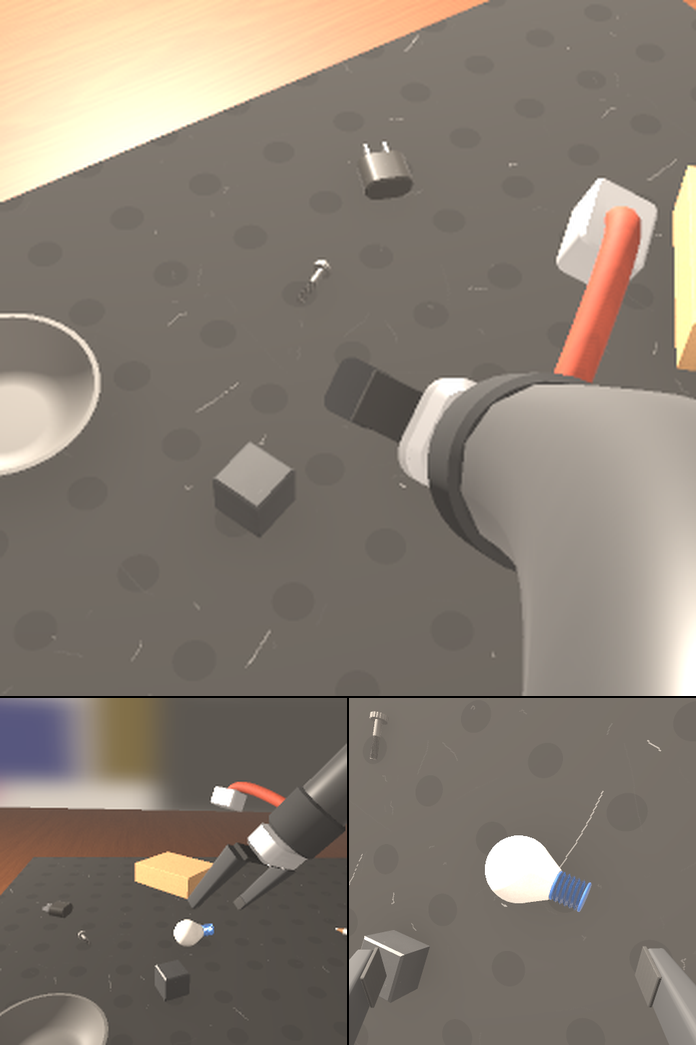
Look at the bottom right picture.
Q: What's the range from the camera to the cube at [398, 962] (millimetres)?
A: About 185 millimetres.
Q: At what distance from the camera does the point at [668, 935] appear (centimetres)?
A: About 17.5 centimetres.
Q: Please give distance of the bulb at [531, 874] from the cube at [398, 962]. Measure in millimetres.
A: About 94 millimetres.
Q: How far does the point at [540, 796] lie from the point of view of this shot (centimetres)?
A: About 19.7 centimetres.
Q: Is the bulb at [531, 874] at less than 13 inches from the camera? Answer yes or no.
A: Yes.
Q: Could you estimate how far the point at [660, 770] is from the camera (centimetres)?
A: About 17.9 centimetres.
